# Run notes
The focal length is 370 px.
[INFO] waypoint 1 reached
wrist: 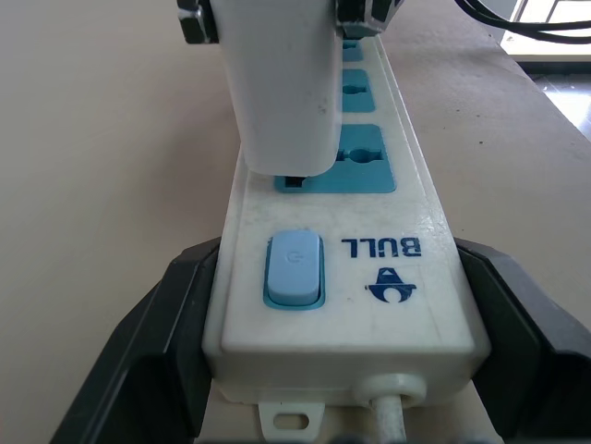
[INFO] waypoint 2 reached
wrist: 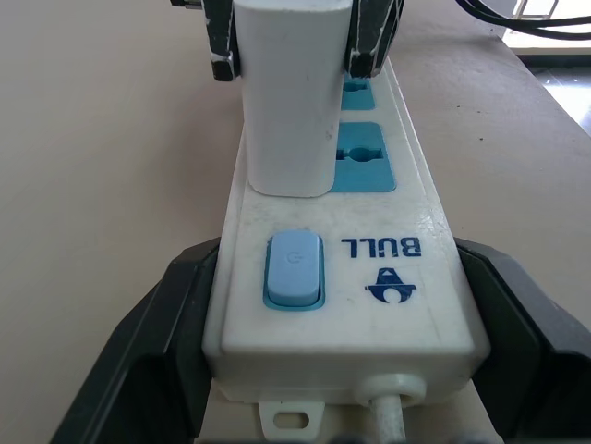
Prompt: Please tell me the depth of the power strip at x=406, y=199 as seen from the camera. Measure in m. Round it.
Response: 0.10

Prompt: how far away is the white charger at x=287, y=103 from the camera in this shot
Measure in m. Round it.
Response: 0.08

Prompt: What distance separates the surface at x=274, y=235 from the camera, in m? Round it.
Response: 0.09

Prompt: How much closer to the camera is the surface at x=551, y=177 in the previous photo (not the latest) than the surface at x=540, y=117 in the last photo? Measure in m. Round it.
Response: 0.03

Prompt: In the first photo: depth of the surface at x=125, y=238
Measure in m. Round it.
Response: 0.13

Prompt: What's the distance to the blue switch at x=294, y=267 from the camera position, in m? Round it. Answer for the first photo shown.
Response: 0.08

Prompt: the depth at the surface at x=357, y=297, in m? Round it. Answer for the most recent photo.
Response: 0.07

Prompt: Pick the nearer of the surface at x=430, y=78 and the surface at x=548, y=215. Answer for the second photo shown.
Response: surface at x=548, y=215

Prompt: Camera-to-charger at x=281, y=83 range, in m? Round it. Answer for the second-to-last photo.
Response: 0.07

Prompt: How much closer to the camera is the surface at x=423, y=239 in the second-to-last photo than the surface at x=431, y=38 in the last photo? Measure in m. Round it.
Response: 0.15

